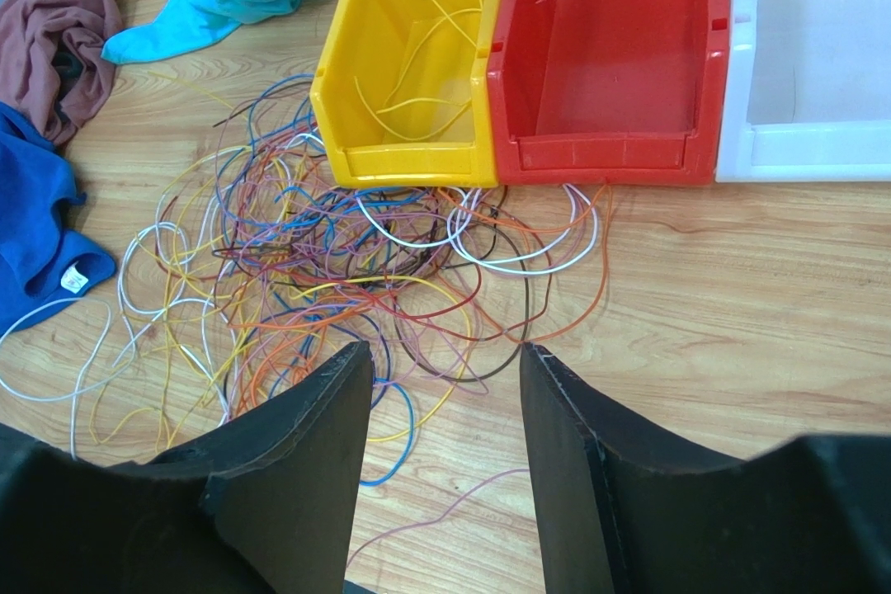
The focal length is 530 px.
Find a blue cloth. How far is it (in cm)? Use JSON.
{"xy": [2, 250], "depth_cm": 53.4}
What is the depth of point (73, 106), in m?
0.575
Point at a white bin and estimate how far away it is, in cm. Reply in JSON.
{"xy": [853, 97], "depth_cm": 29.4}
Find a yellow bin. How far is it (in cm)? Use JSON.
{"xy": [398, 93], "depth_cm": 42.2}
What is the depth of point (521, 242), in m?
0.348
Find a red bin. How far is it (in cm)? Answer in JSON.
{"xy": [607, 67], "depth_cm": 35.9}
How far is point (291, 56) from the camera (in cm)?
49.2
